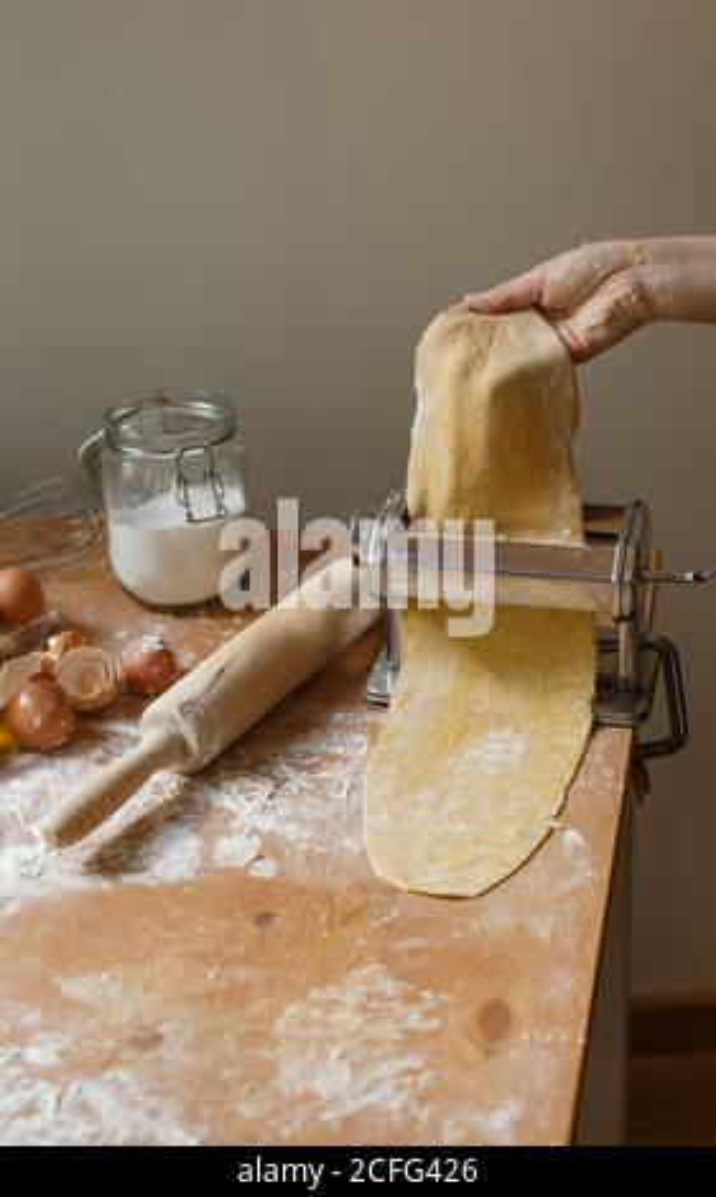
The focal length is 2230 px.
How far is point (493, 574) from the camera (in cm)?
151.5
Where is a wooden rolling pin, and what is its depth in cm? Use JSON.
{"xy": [222, 696], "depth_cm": 151.4}
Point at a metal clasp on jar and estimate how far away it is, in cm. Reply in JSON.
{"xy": [197, 480], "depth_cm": 170.6}
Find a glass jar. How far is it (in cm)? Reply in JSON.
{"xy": [169, 492], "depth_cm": 170.0}
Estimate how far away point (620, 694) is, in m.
1.545
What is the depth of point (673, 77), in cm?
184.9
